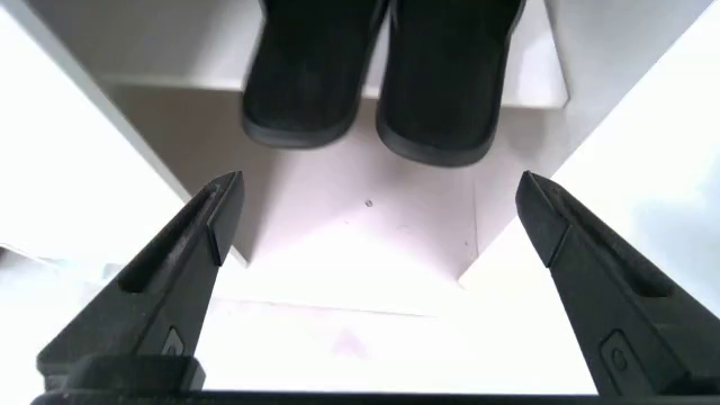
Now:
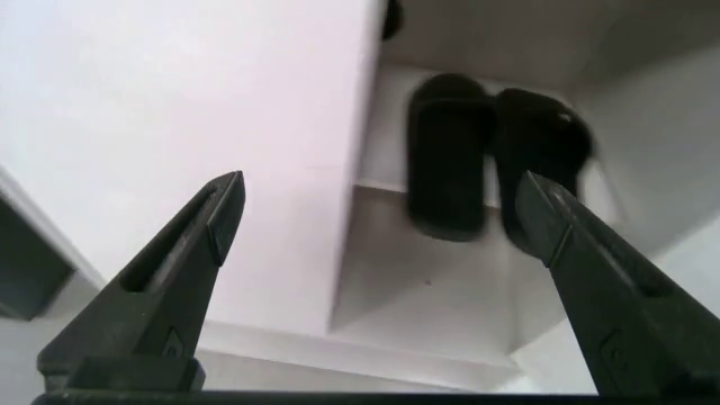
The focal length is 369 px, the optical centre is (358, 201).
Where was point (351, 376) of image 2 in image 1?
[277, 311]
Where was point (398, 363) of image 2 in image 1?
[328, 295]
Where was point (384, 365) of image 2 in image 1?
[311, 298]
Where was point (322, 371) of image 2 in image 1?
[246, 308]
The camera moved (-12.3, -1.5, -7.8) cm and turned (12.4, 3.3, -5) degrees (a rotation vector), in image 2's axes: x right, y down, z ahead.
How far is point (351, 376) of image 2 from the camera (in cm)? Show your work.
In image 1: (277, 311)
Lens distortion: small
Corrected for the turn = (277, 311) rotated by (-12.4, -3.3, 5) degrees = (231, 398)
Disparity in x = 231 - 351 = -120 px
Pixels from centre = 231 - 358 = -127 px
Depth = (focal length * move right - pixels from centre * move ahead) / disparity = (369 * (-12.3) - (-127) * (-7.8)) / (-120) = (-4538.7 - 990.6) / (-120) = -5529.3 / (-120) = 46.1 cm
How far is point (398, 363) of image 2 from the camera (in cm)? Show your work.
In image 1: (328, 295)
Lens distortion: small
Corrected for the turn = (328, 295) rotated by (-12.4, -3.3, 5) degrees = (290, 383)
Disparity in x = 290 - 398 = -108 px
Pixels from centre = 290 - 358 = -68 px
Depth = (focal length * move right - pixels from centre * move ahead) / disparity = (369 * (-12.3) - (-68) * (-7.8)) / (-108) = (-4538.7 - 530.4) / (-108) = -5069.1 / (-108) = 46.9 cm
